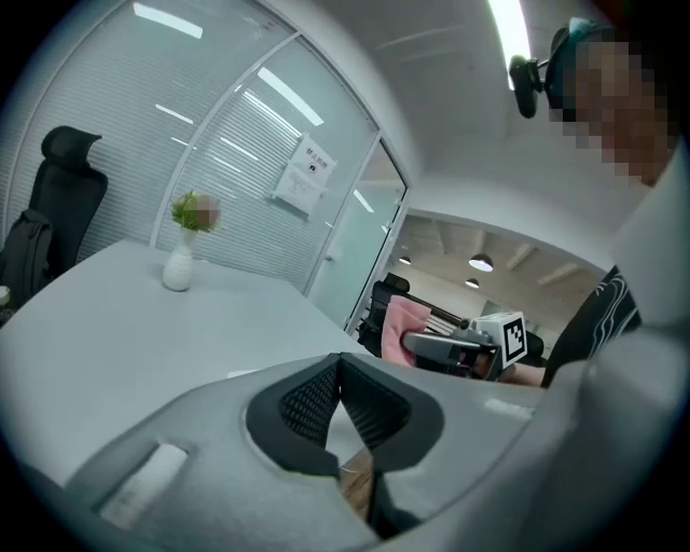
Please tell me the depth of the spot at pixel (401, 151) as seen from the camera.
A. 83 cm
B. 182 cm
B. 182 cm
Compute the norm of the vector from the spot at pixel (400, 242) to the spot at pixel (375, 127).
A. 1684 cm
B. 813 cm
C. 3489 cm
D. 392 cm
D. 392 cm
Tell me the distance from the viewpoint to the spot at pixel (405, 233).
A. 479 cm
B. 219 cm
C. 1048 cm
A. 479 cm
